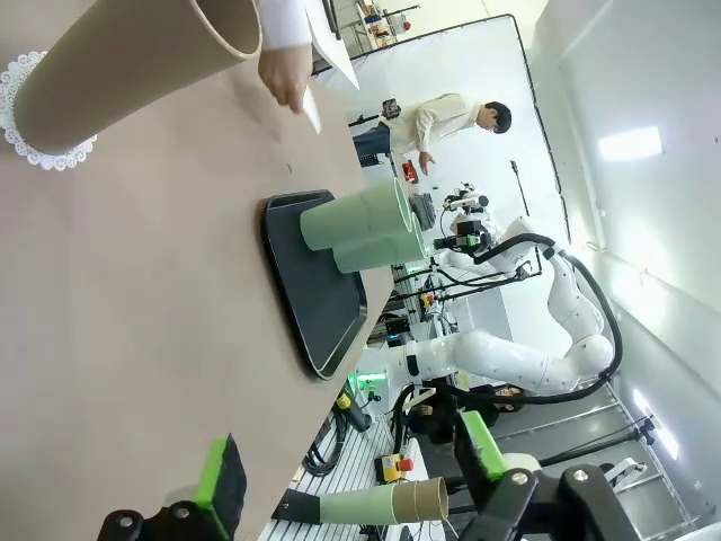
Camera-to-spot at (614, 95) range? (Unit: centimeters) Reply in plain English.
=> From the viewpoint of this photo, the spot at (614, 95) is 251 centimeters away.
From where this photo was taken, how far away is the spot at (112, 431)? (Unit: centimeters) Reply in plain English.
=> The spot at (112, 431) sits 22 centimeters from the camera.
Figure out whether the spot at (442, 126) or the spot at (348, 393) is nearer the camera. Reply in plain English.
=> Of the spot at (348, 393) and the spot at (442, 126), the camera is closer to the spot at (348, 393).
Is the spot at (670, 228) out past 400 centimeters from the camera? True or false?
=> False
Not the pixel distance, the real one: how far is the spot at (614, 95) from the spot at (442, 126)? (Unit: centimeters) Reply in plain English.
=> Straight-line distance, the spot at (614, 95) to the spot at (442, 126): 151 centimeters.
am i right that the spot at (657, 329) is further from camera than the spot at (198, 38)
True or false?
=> True
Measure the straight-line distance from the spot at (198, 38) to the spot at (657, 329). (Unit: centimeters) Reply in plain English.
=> As the crow flies, the spot at (198, 38) to the spot at (657, 329) is 350 centimeters.
